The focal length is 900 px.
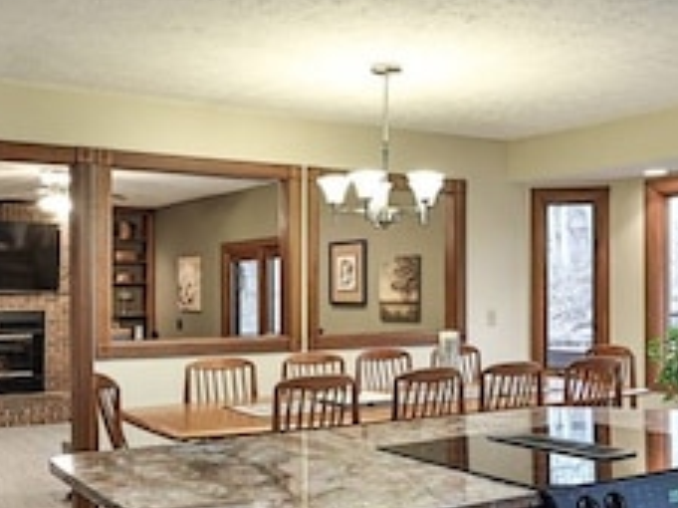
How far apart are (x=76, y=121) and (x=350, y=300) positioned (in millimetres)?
3386

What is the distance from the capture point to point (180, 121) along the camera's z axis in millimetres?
5559

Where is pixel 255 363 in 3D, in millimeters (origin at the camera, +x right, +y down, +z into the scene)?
(-544, 728, 5923)

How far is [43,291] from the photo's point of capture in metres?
10.3

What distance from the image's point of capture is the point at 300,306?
5.92 meters

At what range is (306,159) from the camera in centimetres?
598

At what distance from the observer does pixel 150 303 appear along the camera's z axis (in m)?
11.6

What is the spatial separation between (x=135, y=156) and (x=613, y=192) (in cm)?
361

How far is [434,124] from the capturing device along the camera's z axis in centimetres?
619

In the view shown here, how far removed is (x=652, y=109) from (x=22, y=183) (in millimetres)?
6329

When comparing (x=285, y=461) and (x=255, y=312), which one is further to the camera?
(x=255, y=312)

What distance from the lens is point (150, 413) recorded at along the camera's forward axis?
457cm

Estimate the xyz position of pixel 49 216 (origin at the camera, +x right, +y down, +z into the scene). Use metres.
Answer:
(-3.30, -0.40, 10.45)

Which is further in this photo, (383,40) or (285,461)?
(383,40)

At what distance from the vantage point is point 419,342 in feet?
21.5

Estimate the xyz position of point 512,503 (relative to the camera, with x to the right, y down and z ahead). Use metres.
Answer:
(0.36, 0.52, 1.85)

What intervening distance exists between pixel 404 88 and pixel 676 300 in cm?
286

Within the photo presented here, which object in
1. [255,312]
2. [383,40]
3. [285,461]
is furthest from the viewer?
[255,312]

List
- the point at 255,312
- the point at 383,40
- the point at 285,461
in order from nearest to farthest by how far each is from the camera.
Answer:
the point at 285,461, the point at 383,40, the point at 255,312

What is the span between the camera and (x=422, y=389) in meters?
4.47

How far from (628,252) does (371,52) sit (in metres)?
3.30

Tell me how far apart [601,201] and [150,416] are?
4046 millimetres
